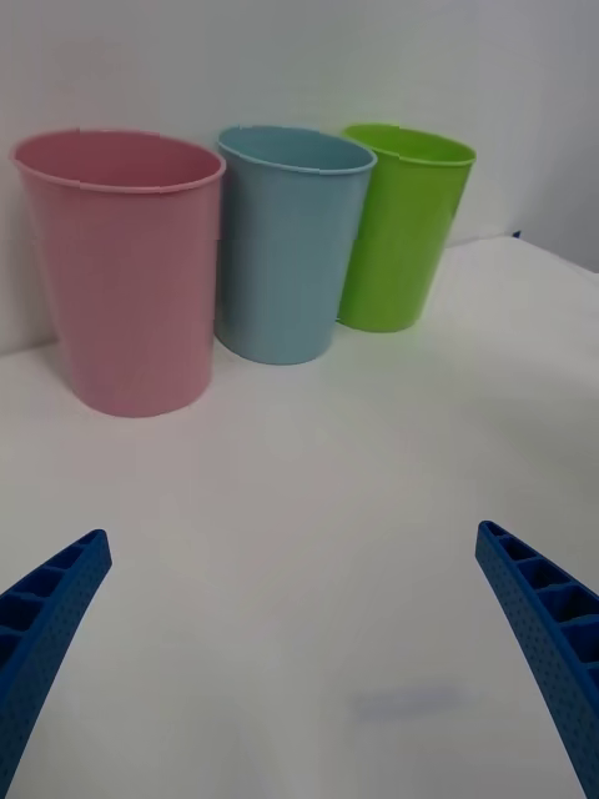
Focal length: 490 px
Q: What does the pink bin located at <125, 275> measure lengthwise, in centimeters?
A: The object referred to as the pink bin located at <125, 275> is roughly 26.7 centimetres long.
Q: would the pink bin located at <125, 275> be more than 9 centimetres across
A: yes
Q: The light blue bin located at <291, 250> to the pink bin located at <125, 275>, how far, in centimeters?
A: Straight-line distance, the light blue bin located at <291, 250> to the pink bin located at <125, 275>: 17.3 centimetres.
